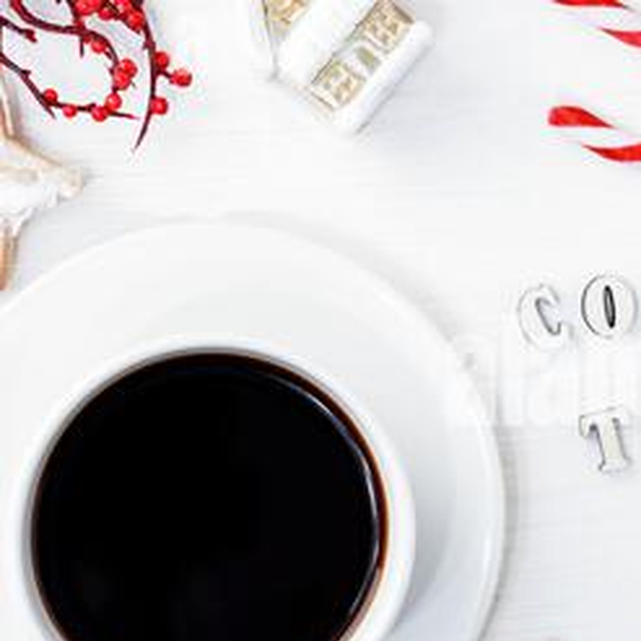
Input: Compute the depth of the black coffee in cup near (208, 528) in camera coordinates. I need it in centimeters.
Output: Seen from the camera, the black coffee in cup near (208, 528) lies at a depth of 55.1cm.
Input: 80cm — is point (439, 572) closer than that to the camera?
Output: yes
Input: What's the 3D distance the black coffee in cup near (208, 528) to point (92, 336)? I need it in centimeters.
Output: The black coffee in cup near (208, 528) and point (92, 336) are 4.9cm apart.
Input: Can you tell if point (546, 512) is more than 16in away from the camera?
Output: yes
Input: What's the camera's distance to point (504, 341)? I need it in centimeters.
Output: Along the camera's viewing axis, point (504, 341) is 58.8cm out.
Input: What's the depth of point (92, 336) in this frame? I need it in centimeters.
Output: From where the picture was taken, point (92, 336) is about 55.5cm away.
